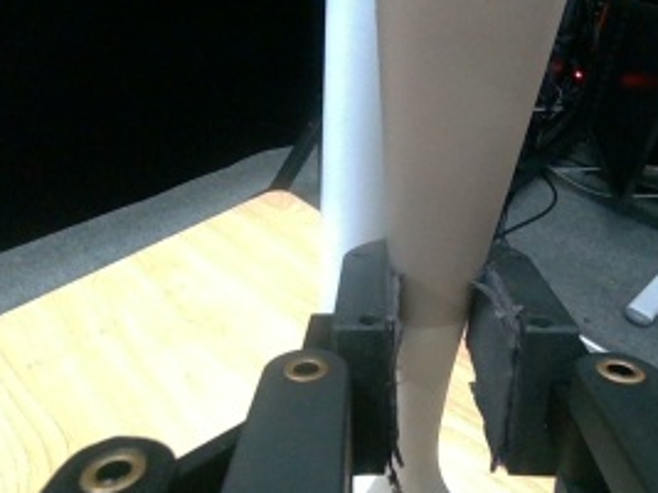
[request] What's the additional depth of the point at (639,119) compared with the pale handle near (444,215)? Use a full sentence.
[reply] Behind the pale handle near (444,215), at a greater camera distance, sits the point at (639,119), by 1.52 m.
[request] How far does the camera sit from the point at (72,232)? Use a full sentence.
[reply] Judging by eye, the point at (72,232) is 1.47 m from the camera.
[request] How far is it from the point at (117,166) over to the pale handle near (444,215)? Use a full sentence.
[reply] In the real scene, the point at (117,166) and the pale handle near (444,215) are separated by 1.44 m, point to point.
